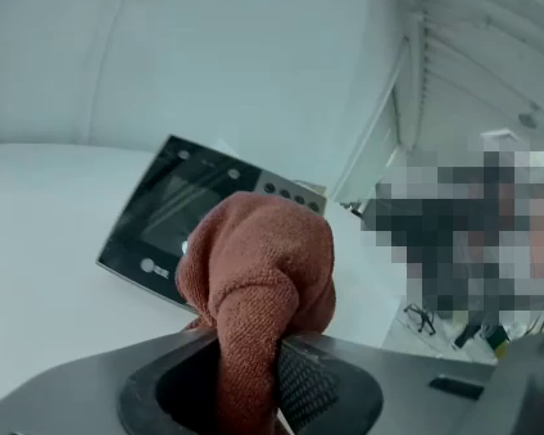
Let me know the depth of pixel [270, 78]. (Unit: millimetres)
661 mm
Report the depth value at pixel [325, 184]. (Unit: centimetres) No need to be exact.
166 cm
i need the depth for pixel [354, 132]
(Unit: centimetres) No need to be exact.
157 cm
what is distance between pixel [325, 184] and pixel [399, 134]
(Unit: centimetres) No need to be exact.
354 cm
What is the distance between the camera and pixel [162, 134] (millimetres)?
491 mm
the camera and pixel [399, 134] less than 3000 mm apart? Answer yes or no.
No
